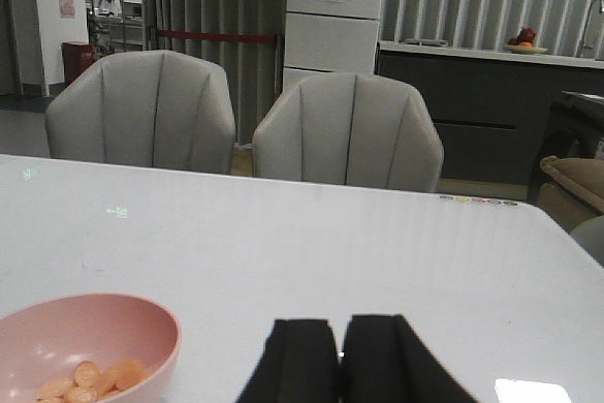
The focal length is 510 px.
In 3D, how far are the fingertips from the bowl at (49, 337)?
Answer:
32.6 centimetres
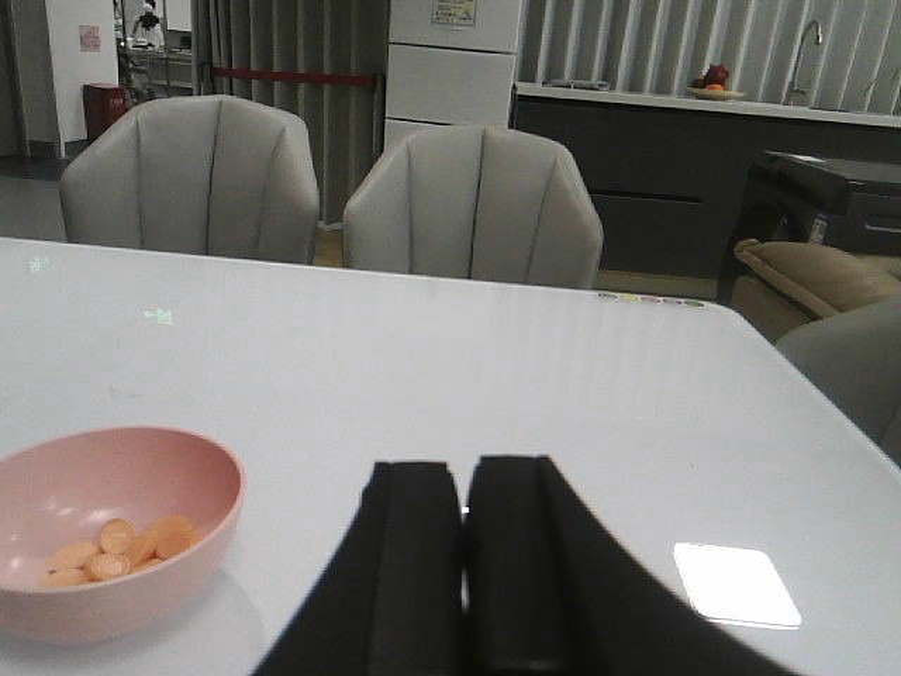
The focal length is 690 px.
In 3D, how far are the fingertips from the bowl at (138, 475)?
Answer:
32.5 centimetres
